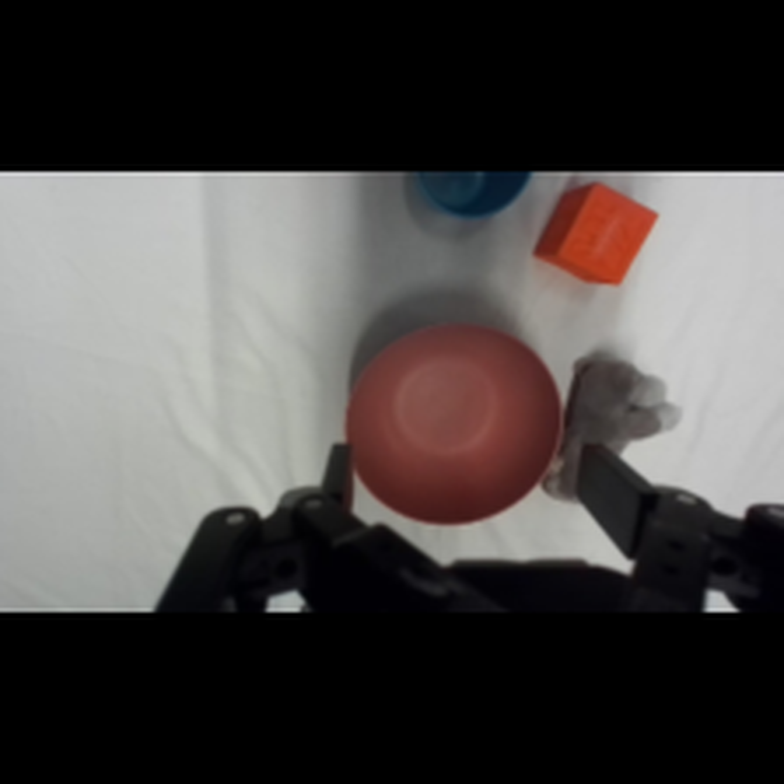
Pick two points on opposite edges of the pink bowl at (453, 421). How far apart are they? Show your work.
Physical span ≈ 17.6 cm
Edge pixels: (348, 423), (561, 423)
Span in the image = 561 - 348 = 213 px
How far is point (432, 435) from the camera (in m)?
0.406
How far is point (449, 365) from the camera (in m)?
0.386
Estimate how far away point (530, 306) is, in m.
0.376
